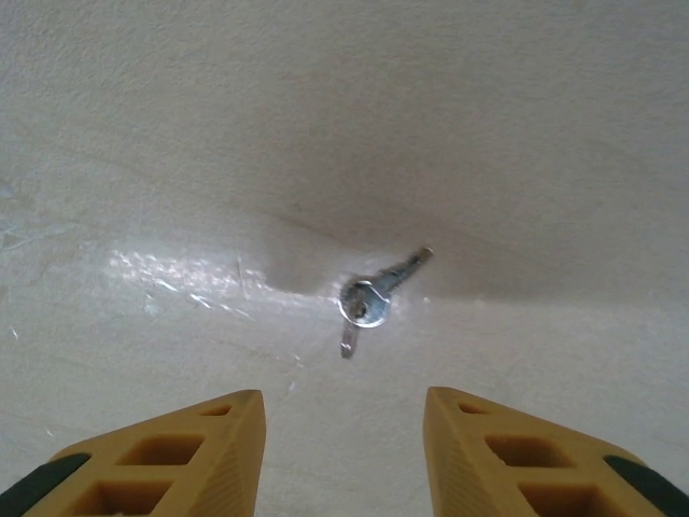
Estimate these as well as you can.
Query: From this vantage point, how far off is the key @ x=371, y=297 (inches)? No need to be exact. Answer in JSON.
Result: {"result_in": 5}
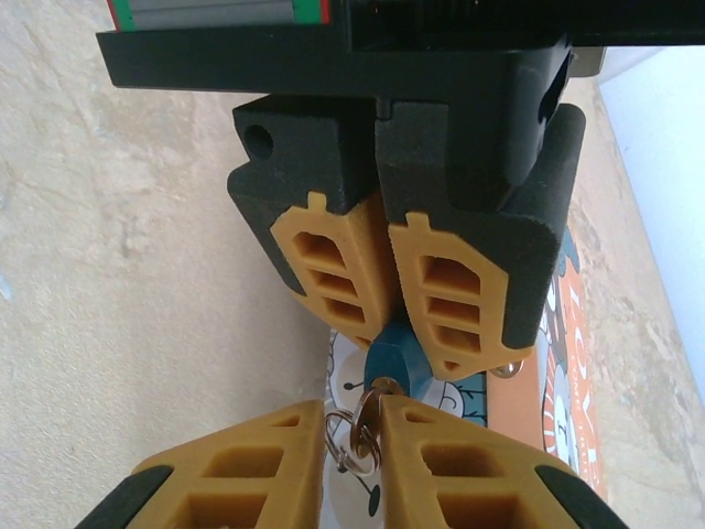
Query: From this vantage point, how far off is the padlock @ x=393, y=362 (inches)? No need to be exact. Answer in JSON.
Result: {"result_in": 4}
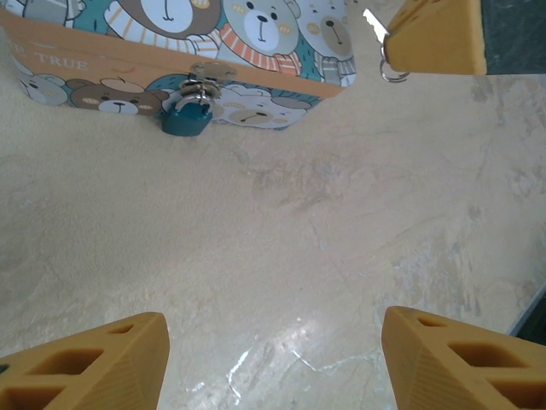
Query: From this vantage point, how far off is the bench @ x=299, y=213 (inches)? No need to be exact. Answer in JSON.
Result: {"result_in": 10}
